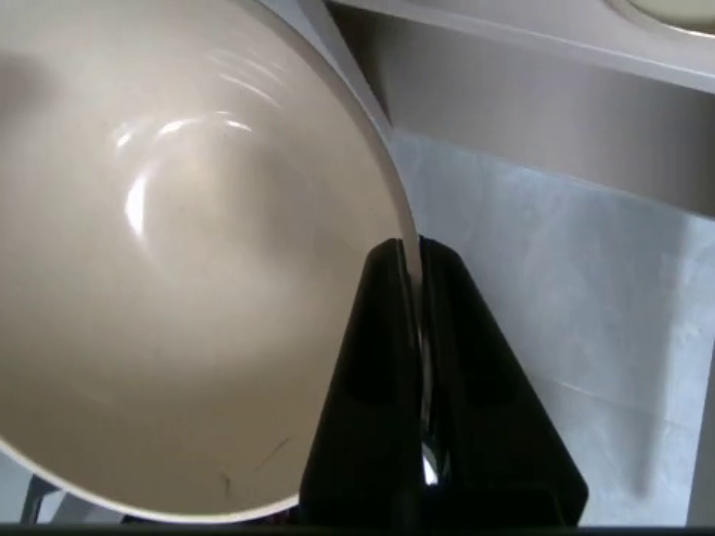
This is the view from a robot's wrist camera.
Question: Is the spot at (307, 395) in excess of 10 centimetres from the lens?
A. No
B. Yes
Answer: B.

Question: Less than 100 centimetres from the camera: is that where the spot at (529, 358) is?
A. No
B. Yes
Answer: B.

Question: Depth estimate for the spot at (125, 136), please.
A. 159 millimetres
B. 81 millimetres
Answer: A.

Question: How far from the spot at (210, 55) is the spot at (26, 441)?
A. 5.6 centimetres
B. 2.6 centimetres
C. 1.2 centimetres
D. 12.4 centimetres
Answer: D.

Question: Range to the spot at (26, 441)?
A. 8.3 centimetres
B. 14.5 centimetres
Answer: B.

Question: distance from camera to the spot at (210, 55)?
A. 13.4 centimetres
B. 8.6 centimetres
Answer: A.

